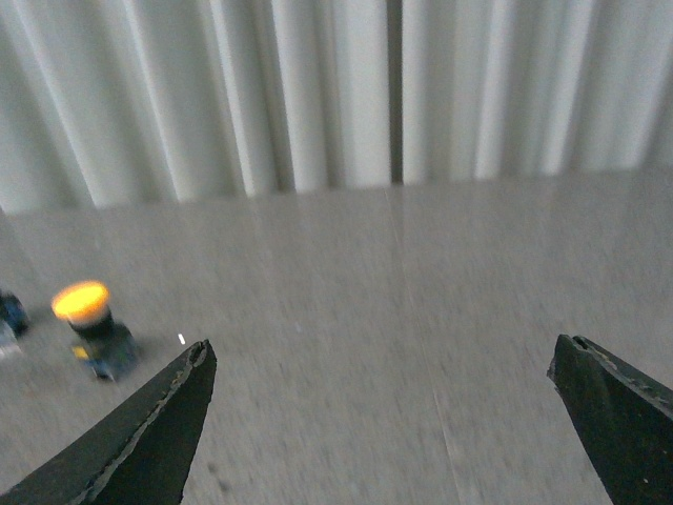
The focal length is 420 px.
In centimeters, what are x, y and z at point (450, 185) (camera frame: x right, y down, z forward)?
(18.2, -11.5, 67.1)

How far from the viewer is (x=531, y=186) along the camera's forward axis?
0.645 meters

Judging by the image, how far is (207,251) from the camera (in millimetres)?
533

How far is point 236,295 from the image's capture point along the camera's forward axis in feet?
1.464

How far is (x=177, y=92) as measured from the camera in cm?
63.0

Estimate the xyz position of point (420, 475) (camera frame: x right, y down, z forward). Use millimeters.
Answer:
(52, 136, 261)

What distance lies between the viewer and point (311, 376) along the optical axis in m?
0.339

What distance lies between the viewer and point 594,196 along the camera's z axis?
59.9 centimetres

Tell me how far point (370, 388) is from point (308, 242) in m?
0.253

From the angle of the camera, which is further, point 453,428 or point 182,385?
point 453,428

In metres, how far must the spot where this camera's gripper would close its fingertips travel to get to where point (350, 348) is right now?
0.268

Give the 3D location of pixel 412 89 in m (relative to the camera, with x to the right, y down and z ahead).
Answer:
(0.114, -0.251, 0.625)

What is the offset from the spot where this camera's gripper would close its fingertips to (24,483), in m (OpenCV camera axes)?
(-0.053, 0.010, -0.041)

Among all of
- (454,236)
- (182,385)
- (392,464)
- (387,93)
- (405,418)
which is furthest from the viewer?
(387,93)

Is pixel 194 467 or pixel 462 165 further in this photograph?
pixel 462 165

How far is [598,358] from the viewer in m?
0.086

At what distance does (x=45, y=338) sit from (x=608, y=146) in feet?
2.733

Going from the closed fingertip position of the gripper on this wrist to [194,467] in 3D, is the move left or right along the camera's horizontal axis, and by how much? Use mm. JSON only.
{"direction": "left", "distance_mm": 103}

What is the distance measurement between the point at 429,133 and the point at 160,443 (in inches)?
25.90

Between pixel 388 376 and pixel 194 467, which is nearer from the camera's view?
pixel 194 467

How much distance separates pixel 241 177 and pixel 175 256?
0.237 metres

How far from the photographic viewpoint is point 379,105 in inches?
25.08

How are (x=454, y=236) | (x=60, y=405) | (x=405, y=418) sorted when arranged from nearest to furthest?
(x=405, y=418), (x=60, y=405), (x=454, y=236)

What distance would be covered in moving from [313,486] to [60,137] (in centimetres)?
69.7

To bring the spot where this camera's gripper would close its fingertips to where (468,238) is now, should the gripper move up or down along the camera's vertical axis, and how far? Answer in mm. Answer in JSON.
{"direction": "up", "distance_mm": 46}

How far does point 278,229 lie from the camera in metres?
0.573

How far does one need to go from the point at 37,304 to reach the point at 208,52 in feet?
1.387
